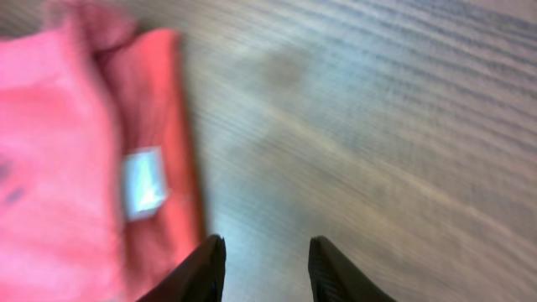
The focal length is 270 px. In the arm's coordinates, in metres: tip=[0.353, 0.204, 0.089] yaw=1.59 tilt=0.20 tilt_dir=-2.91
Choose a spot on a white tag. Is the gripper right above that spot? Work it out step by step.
White tag: pixel (152, 179)
Where the gripper would land: (272, 168)
Gap right in the image ≈ -0.077 m
Gap up in the image ≈ -0.004 m
Image right, in the arm's axes = (cos(yaw), sin(yaw)) = (cos(1.59), sin(1.59)) = (-0.019, 1.000)
Image up, in the arm's axes = (-sin(yaw), cos(yaw)) = (-1.000, -0.019)
Move = gap right · image right + gap up · image up = -0.077 · (-0.019, 1.000) + (-0.004) · (-1.000, -0.019) = (0.005, -0.077) m
Goal = tip + move = (0.353, 0.204) + (0.005, -0.077) = (0.358, 0.127) m
Distance to move = √(0.005² + (-0.077)²) = 0.077 m
Lined up (within 0.02 m)? 0.077 ≥ 0.02, so no
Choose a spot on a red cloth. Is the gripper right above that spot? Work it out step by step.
Red cloth: pixel (114, 86)
Where the gripper would land: (272, 168)
Gap right in the image ≈ -0.100 m
Gap up in the image ≈ 0.055 m
Image right, in the arm's axes = (cos(yaw), sin(yaw)) = (cos(1.59), sin(1.59)) = (-0.019, 1.000)
Image up, in the arm's axes = (-sin(yaw), cos(yaw)) = (-1.000, -0.019)
Move = gap right · image right + gap up · image up = -0.100 · (-0.019, 1.000) + 0.055 · (-1.000, -0.019) = (-0.053, -0.101) m
Goal = tip + move = (0.353, 0.204) + (-0.053, -0.101) = (0.300, 0.103) m
Distance to move = √((-0.053)² + (-0.101)²) = 0.114 m
Lined up (within 0.02 m)? 0.114 ≥ 0.02, so no
